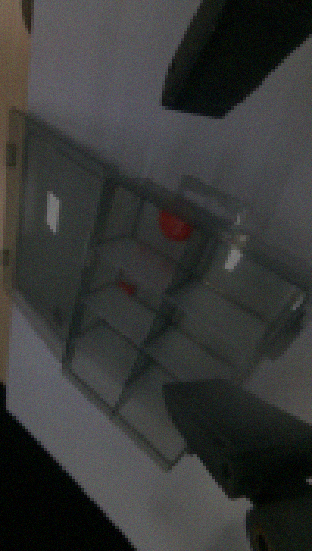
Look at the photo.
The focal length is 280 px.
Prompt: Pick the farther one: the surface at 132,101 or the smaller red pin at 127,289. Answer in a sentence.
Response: Looking at the surface at 132,101 and the smaller red pin at 127,289, the one further back is the smaller red pin at 127,289.

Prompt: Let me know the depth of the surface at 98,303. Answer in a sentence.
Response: Along the camera's viewing axis, the surface at 98,303 is 222 mm out.

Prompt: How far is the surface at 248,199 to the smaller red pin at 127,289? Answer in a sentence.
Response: The surface at 248,199 and the smaller red pin at 127,289 are 121 mm apart.

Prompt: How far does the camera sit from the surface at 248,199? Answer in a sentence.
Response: Along the camera's viewing axis, the surface at 248,199 is 171 mm out.

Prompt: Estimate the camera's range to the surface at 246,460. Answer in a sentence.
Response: The surface at 246,460 has a depth from the camera of 55 mm.

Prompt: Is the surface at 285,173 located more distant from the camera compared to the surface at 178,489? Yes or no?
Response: no

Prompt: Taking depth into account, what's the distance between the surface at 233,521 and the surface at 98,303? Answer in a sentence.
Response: distance from the surface at 233,521 to the surface at 98,303 is roughly 251 mm

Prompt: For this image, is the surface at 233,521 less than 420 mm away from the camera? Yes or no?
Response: yes

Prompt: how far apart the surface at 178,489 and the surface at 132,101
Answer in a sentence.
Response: The real-world distance between the surface at 178,489 and the surface at 132,101 is approximately 367 mm.

